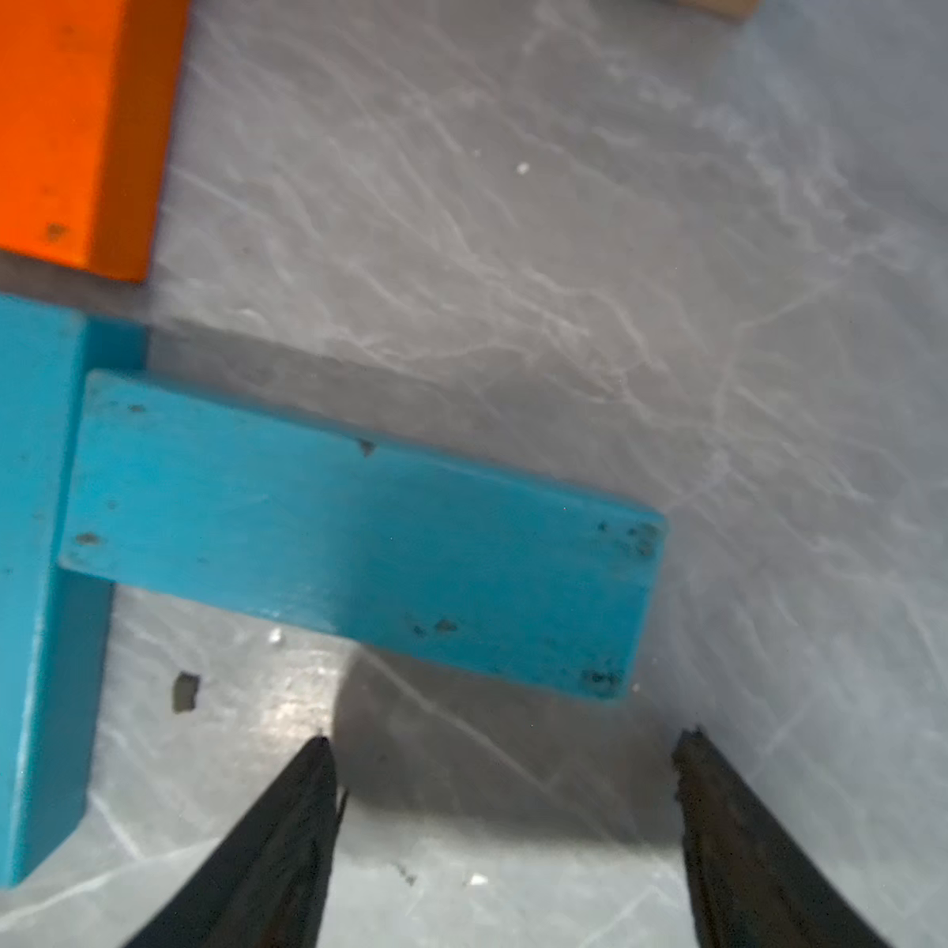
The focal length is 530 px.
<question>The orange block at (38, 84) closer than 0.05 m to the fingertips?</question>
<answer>nope</answer>
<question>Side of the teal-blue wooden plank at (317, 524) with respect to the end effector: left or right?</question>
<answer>left</answer>
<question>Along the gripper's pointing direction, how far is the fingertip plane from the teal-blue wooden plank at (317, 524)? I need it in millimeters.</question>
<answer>6 mm</answer>
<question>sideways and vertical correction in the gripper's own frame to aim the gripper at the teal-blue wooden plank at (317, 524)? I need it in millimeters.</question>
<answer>30 mm to the left, 44 mm up</answer>
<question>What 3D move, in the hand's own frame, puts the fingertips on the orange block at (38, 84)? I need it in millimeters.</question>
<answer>68 mm to the left, 99 mm up, 27 mm forward</answer>
